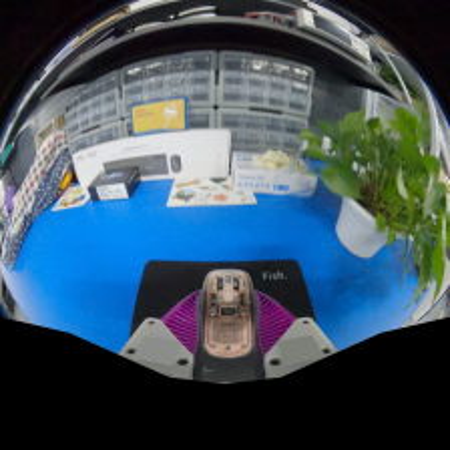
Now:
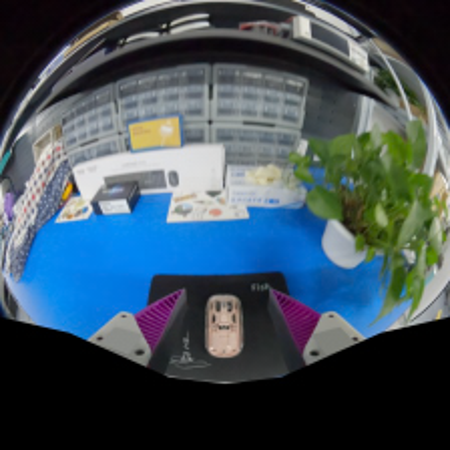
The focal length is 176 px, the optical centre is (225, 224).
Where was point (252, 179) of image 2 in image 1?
[259, 163]
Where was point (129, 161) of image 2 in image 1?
[130, 145]
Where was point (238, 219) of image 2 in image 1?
[244, 205]
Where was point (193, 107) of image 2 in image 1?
[199, 92]
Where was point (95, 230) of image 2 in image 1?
[90, 215]
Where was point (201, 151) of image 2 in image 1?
[206, 134]
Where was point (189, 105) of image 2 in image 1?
[195, 90]
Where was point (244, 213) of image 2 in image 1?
[251, 199]
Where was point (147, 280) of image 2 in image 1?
[141, 265]
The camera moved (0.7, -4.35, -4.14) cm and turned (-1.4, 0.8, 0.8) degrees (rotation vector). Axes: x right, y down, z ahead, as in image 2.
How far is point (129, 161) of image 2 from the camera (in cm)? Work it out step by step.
Match in image 1: (130, 145)
Lens distortion: too large to triangulate
Estimated depth ≈ 43.8 cm
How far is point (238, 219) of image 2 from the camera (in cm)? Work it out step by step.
Match in image 1: (244, 205)
Lens distortion: small
Corrected for the turn = (244, 205) rotated by (1.4, -0.8, -0.8) degrees = (241, 200)
Disparity in y = 200 − 219 = -19 px
Pixels from centre = 200 − 224 = -24 px
Depth = (focal length × move down − pixels from centre × move ahead) ÷ disparity = (176 × (-4.35) − (-24) × (-4.14)) ÷ (-19) = (-765.6 − 99.36) ÷ (-19) = -864.96 ÷ (-19) = 45.5 cm
